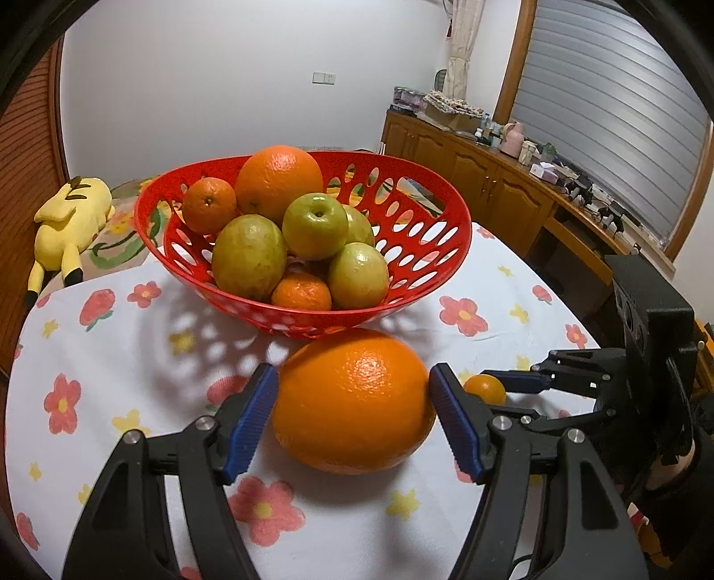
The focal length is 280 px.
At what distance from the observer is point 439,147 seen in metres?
1.547

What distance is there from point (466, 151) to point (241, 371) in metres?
1.677

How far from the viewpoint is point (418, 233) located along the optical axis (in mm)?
234

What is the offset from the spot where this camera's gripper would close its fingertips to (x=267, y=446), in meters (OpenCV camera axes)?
(-0.053, 0.057, 0.013)

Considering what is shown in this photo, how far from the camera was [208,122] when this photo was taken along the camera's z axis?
137.0cm

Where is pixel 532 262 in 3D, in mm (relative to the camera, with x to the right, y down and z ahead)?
(991, -193, 1294)

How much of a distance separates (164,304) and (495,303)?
33.5 centimetres

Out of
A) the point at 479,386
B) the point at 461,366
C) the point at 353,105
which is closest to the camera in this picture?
the point at 479,386

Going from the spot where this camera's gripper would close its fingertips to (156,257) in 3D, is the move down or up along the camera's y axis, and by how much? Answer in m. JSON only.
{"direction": "up", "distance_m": 0.053}

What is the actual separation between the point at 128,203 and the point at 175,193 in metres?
0.935

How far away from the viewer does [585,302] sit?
116.0 centimetres

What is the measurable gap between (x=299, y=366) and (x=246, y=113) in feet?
6.510

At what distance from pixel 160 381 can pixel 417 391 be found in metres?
0.171

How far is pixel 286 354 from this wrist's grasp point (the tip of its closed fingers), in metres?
0.081

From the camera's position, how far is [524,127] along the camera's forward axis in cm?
134.5

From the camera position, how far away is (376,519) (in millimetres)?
121

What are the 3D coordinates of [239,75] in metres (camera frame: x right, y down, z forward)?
(-0.747, -1.435, 1.228)

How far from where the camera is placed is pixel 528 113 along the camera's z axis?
127.1 centimetres

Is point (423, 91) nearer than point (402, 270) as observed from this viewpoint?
No

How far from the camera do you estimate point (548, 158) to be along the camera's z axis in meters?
1.173

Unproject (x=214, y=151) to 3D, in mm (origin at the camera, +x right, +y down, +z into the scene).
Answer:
(-985, -1015, 1547)

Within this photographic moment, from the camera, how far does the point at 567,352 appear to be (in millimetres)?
173

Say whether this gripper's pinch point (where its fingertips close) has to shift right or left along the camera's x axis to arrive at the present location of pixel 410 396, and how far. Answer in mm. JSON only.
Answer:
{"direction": "right", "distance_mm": 24}

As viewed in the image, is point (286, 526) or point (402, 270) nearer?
point (286, 526)

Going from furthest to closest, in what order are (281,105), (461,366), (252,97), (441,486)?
(281,105)
(252,97)
(461,366)
(441,486)

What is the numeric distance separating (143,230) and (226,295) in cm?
6.9

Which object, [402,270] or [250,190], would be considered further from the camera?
[402,270]
